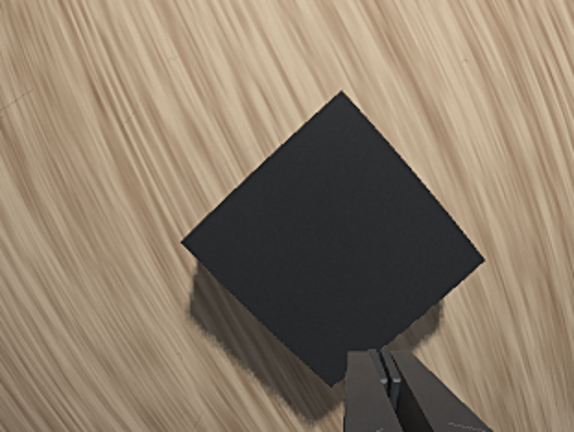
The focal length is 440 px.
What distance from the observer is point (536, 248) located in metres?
0.253

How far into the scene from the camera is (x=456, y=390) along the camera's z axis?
276mm

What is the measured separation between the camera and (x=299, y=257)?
20.2cm

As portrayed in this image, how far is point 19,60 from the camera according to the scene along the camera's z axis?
243 mm

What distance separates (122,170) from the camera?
0.836 feet

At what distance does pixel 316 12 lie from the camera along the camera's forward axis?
0.232 metres

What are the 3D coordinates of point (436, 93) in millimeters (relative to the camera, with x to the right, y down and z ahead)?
(85, -71, 238)

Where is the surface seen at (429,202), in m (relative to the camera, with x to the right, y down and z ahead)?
(0.065, -0.006, 0.194)

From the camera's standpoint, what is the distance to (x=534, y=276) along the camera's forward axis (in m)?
0.257

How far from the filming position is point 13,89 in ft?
0.810

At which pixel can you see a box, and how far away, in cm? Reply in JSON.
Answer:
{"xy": [334, 242], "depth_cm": 20.0}
